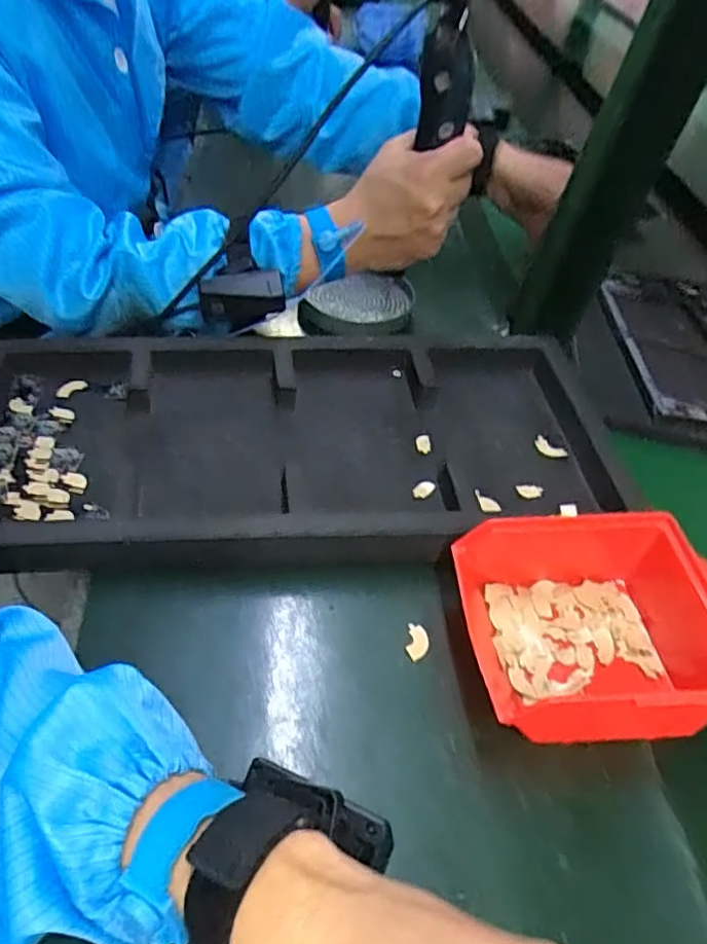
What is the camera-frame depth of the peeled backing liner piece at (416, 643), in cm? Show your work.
Edges: (420, 624), (415, 662)
Real size parallel to the image plane ≈ 2.4 cm
Apparent size = √((420 - 415)² + (662 - 624)²) = 38 px
Focal length ≈ 640 px
Distance from the camera = focal length × real size / apparent size = 640 × 2.4 / 38 = 40.4 cm
